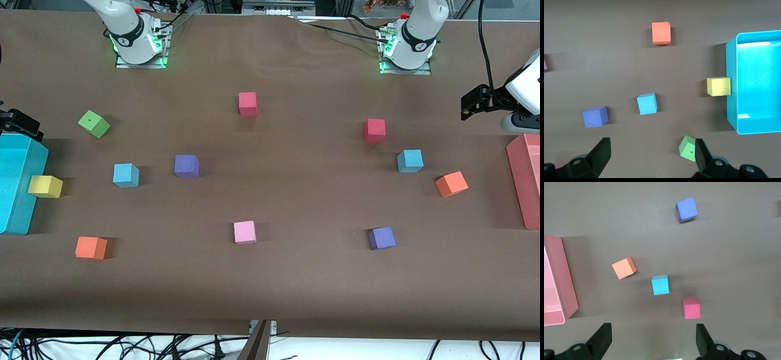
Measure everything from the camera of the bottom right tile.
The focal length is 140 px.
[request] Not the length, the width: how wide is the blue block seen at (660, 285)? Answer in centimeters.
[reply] 5.9 centimeters
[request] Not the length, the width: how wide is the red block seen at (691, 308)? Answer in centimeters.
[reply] 6.5 centimeters
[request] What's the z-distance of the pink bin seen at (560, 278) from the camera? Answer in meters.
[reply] 0.519 meters
